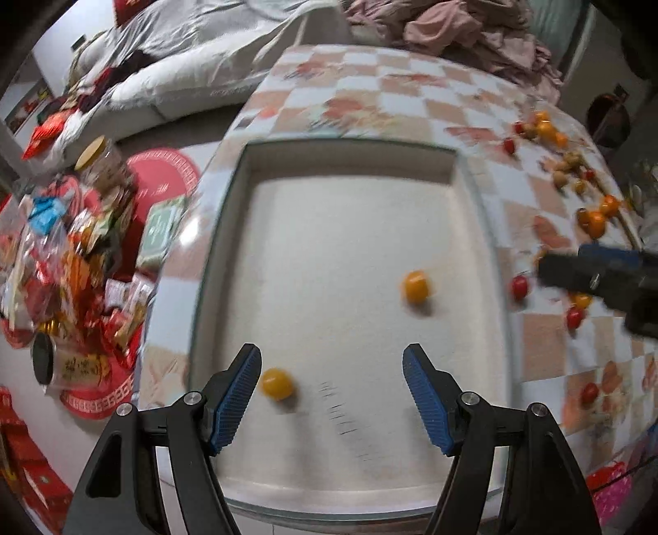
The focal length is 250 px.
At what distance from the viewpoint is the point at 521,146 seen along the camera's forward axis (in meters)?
0.262

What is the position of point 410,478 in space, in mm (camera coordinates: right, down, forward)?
(55, 139, 133)

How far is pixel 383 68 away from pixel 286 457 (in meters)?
0.555

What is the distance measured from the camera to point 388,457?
140 millimetres

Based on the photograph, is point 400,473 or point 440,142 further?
point 440,142

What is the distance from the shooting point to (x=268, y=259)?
197 millimetres

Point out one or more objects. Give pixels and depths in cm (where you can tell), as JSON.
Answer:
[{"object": "jar", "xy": [103, 164]}, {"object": "white tray", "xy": [230, 263], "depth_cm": 19.7}]

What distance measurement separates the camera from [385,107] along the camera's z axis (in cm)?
27.9

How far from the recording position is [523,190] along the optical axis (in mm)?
229

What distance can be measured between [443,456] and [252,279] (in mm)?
198

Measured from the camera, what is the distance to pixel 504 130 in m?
0.274

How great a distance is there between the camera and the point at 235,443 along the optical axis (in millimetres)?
145

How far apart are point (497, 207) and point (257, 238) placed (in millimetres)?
243

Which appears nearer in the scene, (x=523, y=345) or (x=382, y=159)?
(x=523, y=345)

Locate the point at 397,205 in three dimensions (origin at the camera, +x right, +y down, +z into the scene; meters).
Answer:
(0.059, -0.068, 0.215)

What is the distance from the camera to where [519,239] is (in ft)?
0.674

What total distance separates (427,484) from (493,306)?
14.1 centimetres

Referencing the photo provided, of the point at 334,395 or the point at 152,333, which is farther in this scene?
the point at 152,333
